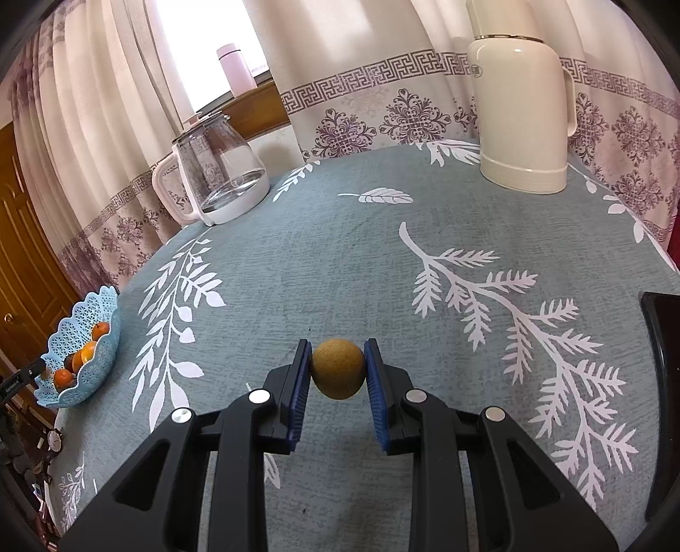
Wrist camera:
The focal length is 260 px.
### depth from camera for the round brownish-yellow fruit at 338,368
The round brownish-yellow fruit at 338,368 sits about 0.105m away.

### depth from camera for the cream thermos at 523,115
The cream thermos at 523,115 sits about 0.180m away.

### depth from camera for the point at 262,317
The point at 262,317 sits about 0.212m away.

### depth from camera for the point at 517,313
The point at 517,313 sits about 0.137m away.

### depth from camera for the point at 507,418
The point at 507,418 sits about 0.059m away.

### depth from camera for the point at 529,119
The point at 529,119 sits about 0.178m away.

